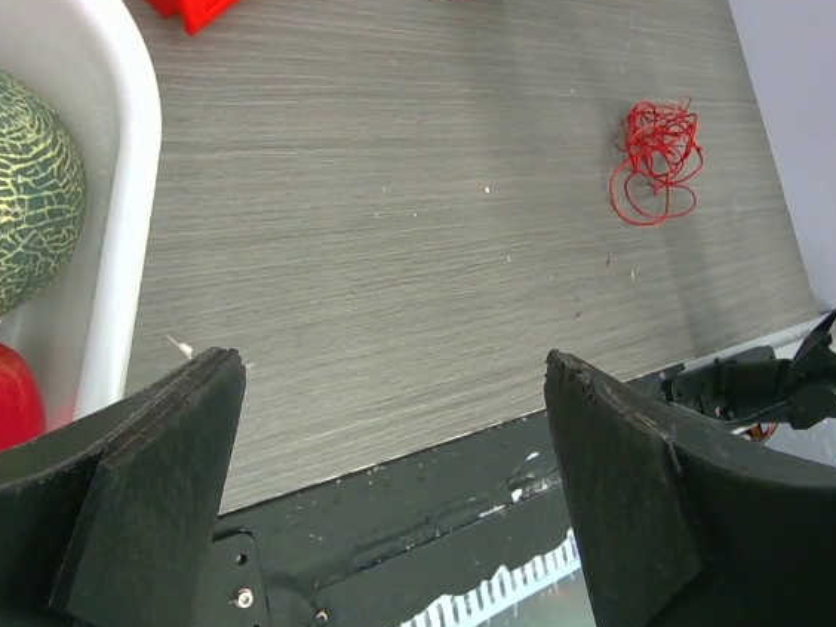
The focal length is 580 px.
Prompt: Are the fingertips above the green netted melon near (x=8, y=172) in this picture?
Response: No

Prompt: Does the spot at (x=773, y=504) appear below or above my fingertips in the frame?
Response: Below

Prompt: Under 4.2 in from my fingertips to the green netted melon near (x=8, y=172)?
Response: No

